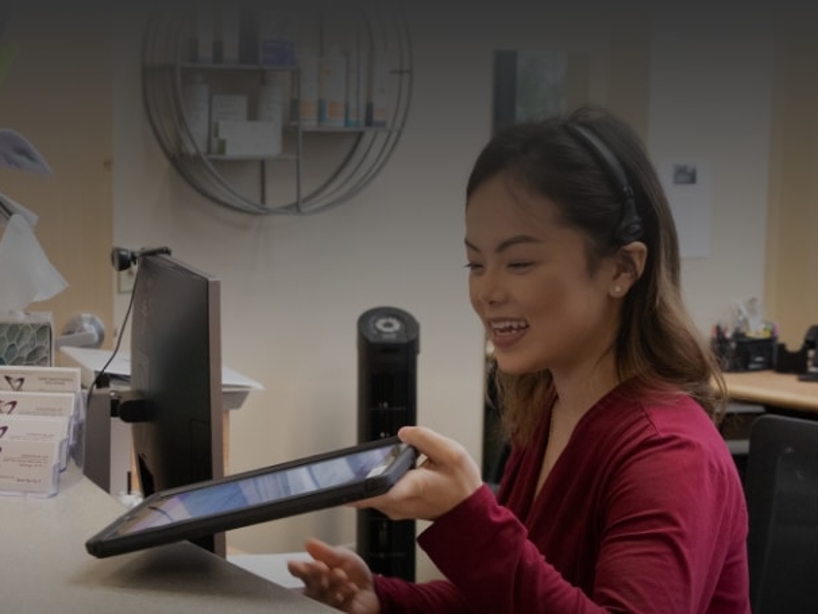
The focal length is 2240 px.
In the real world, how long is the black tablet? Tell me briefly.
Somewhere around 0.31 m.
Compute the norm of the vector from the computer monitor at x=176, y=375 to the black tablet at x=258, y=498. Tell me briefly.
Around 0.44 m.
